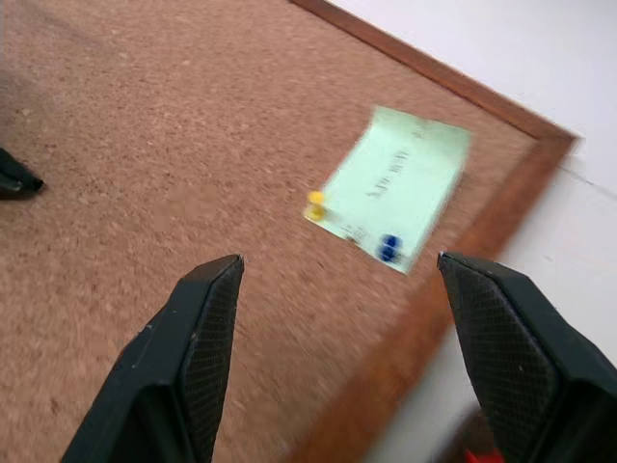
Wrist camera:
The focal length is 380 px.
The camera sees the spot at pixel (421, 420) at a depth of fourteen centimetres.
Measured from the camera, the farther of the spot at pixel (269, 180) and the spot at pixel (82, 345) is the spot at pixel (269, 180).
How much farther the spot at pixel (483, 180) is than the spot at pixel (294, 359) from the camera: five centimetres.
The photo places the spot at pixel (207, 427) at a depth of seven centimetres.
The photo places the spot at pixel (338, 360) at a depth of thirteen centimetres.
The Euclidean distance from the spot at pixel (82, 345) to the spot at pixel (269, 180) measures ten centimetres.
distance from the spot at pixel (207, 427) to the spot at pixel (294, 359) is roughly six centimetres
